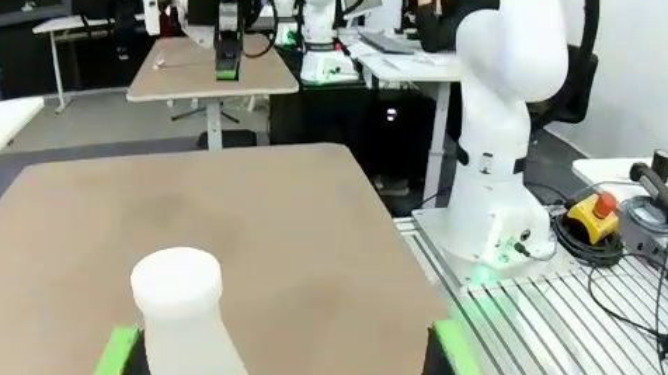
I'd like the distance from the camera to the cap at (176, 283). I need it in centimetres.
27.3 centimetres.
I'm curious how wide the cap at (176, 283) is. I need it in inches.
2.0 inches.
